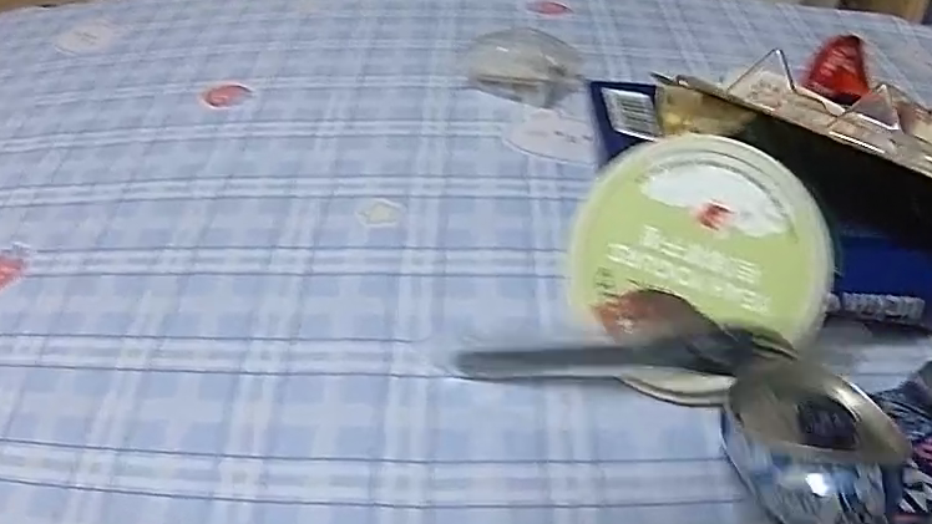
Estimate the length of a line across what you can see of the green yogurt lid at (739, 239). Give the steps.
Real span ≈ 8.3 cm
Edge pixels: (572, 227), (832, 246)
Span in the image = √((832 - 572)² + (246 - 227)²) = 261 px
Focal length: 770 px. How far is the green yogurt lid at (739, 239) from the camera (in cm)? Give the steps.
Distance from the camera = focal length × real span / span in the image = 770 × 8.3 / 261 = 24.5 cm
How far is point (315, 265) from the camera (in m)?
0.287
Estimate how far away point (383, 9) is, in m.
0.471
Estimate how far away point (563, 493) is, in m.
0.226
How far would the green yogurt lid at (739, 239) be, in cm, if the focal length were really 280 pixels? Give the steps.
Distance from the camera = focal length × real span / span in the image = 280 × 8.3 / 261 = 8.9 cm
